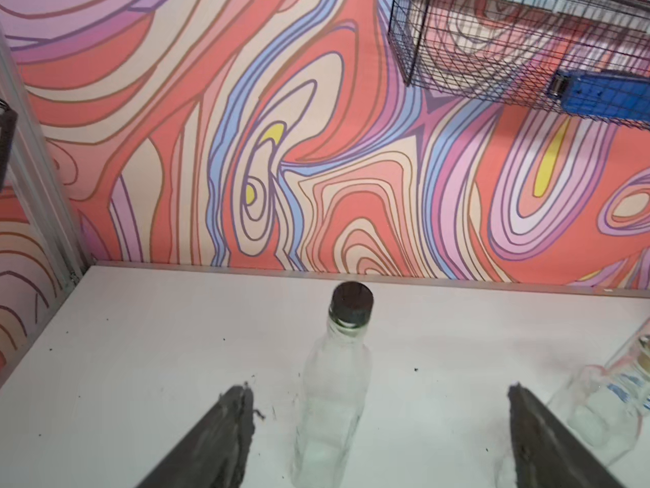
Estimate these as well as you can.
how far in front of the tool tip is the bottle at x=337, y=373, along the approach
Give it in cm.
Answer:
11.2 centimetres
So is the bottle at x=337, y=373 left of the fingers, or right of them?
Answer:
Left
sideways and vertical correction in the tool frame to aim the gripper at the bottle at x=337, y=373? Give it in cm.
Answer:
2.8 centimetres to the left and 12.5 centimetres down
